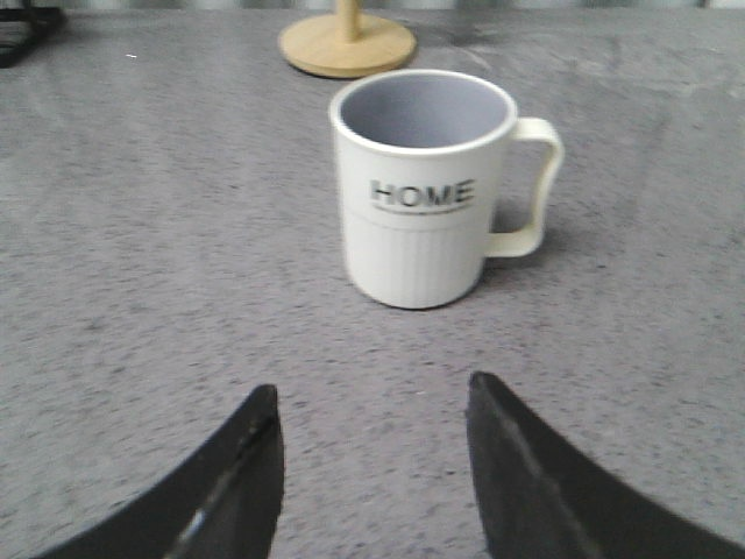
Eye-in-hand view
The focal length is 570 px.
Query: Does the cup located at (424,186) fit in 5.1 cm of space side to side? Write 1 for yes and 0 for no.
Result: 0
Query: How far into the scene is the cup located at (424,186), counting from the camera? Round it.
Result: Approx. 10 in
